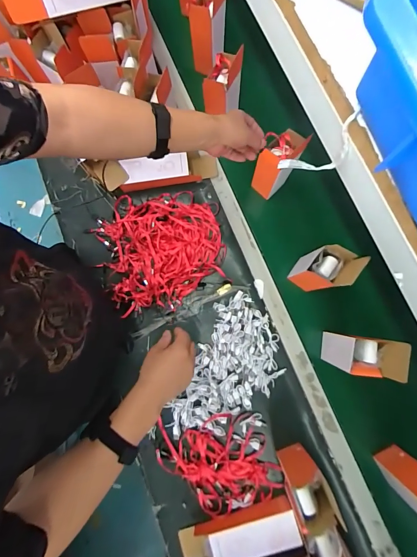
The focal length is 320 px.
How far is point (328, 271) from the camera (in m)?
0.608
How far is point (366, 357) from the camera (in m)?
0.587
